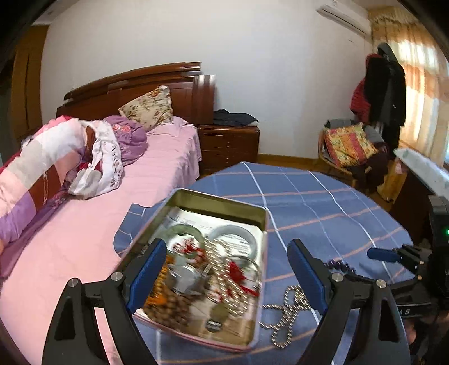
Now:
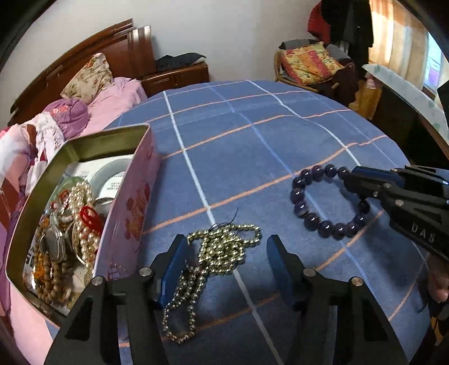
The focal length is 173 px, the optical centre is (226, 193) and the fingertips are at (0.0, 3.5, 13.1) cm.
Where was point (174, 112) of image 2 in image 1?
[264, 194]
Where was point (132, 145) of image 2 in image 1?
[233, 214]
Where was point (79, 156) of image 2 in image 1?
[182, 204]
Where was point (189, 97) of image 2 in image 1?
[271, 180]
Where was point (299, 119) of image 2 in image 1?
[347, 218]
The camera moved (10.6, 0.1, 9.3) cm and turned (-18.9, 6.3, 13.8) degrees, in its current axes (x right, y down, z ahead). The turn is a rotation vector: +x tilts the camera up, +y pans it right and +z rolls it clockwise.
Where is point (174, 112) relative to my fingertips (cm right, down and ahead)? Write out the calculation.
In image 1: (264, 194)
Lens distortion: too large to triangulate
Estimated depth ≈ 24.5 cm
Right of the camera ≈ -8.2 cm
Down from the camera ≈ -12.9 cm
Offset = (right, down, depth) − fingertips = (-8.2, -12.9, 24.5) − (0.0, 3.5, 13.1) = (-8.2, -16.4, 11.4) cm
Between the fingers? no
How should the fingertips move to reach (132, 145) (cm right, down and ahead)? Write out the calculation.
In image 1: (233, 214)
Lens distortion: too large to triangulate
Estimated depth ≈ 18.0 cm
Right of the camera ≈ -11.2 cm
Down from the camera ≈ -5.7 cm
Offset = (right, down, depth) − fingertips = (-11.2, -5.7, 18.0) − (0.0, 3.5, 13.1) = (-11.2, -9.2, 4.9) cm
Between the fingers? no
